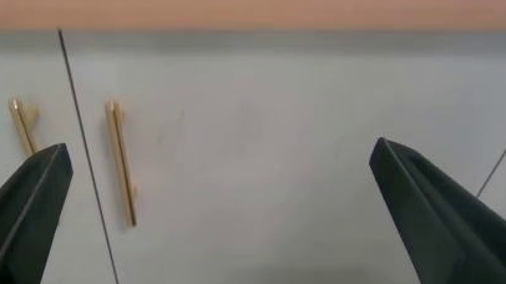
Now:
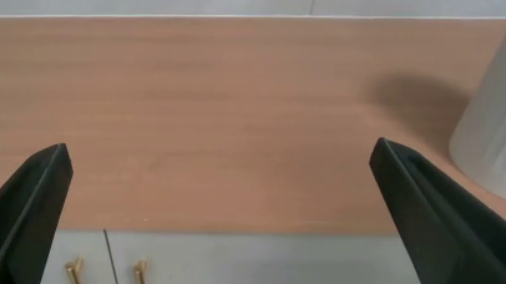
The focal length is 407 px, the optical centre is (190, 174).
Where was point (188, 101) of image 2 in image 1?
out of view
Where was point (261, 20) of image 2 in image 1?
out of view
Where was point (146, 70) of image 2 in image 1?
out of view
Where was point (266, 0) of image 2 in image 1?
out of view
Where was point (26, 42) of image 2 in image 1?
out of view
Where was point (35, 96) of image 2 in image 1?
out of view
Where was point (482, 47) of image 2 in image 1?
out of view
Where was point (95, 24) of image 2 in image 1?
out of view
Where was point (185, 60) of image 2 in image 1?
out of view
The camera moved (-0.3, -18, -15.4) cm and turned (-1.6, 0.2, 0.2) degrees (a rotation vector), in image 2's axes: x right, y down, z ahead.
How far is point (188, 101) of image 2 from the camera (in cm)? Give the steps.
Same point in image 1: out of view, so can't triangulate
Estimated depth ≈ 59.6 cm
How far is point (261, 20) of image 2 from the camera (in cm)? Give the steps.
Same point in image 1: out of view, so can't triangulate
Estimated depth ≈ 84.6 cm
